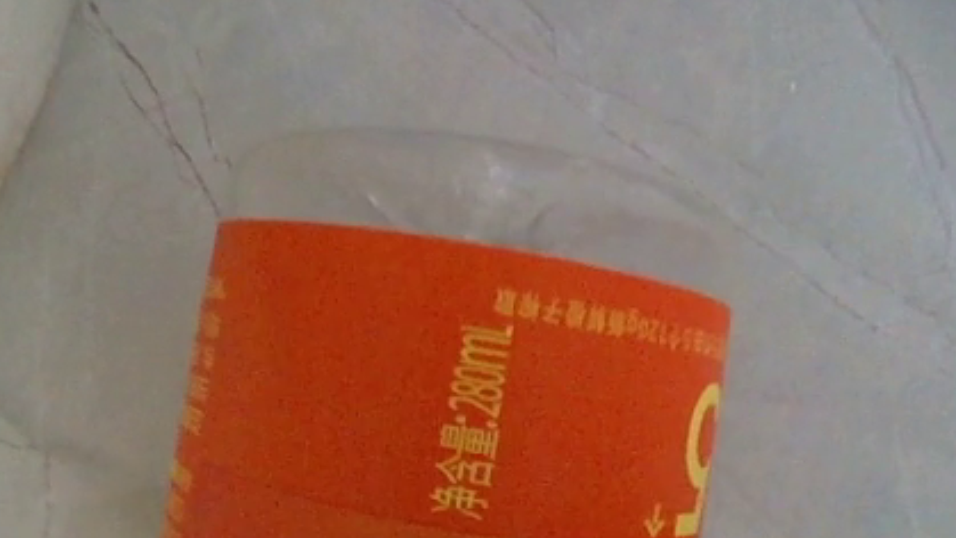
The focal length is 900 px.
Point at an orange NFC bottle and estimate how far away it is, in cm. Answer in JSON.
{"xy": [455, 402], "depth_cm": 7.5}
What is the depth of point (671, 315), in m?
0.081
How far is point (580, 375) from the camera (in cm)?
7.6
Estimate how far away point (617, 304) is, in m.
0.078
